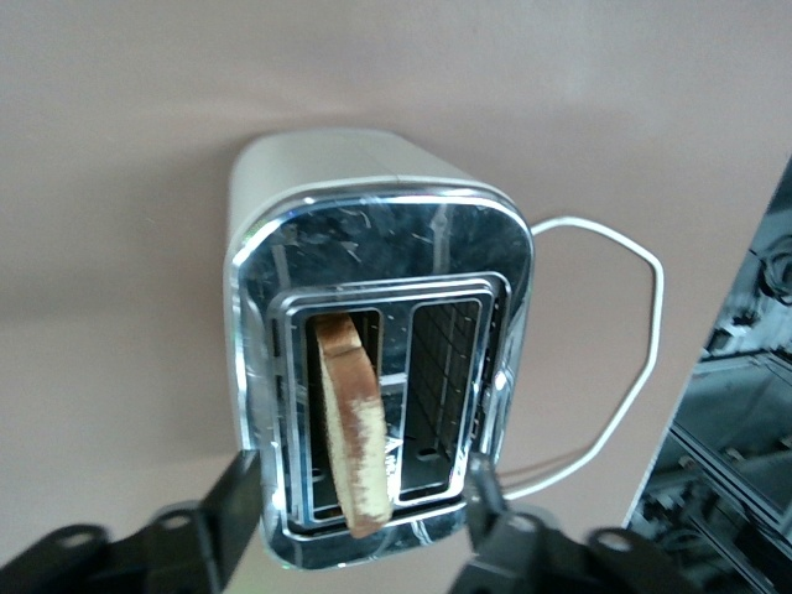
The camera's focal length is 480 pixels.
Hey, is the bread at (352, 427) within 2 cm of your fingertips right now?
nope
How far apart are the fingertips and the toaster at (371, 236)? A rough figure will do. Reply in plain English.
I'd put it at 10 cm.
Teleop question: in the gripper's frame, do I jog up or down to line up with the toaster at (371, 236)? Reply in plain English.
It's up.
